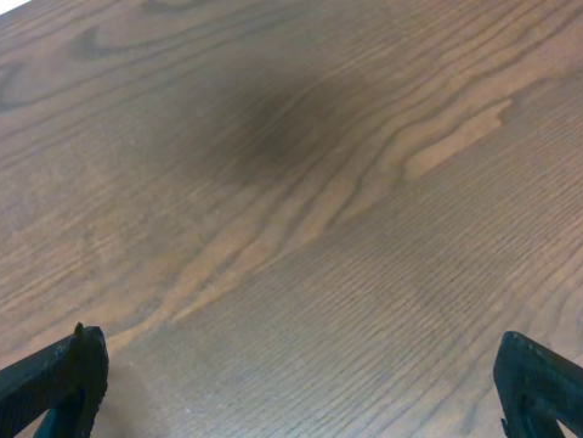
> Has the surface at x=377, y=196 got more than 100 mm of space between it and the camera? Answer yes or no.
Yes
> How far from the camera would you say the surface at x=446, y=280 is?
The depth is 310 mm.
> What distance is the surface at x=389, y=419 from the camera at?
Its depth is about 287 mm.
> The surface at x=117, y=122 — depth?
Depth: 358 mm.
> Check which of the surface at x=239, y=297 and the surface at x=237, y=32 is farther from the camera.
The farther one is the surface at x=237, y=32.
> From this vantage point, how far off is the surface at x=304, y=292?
The depth is 313 mm.
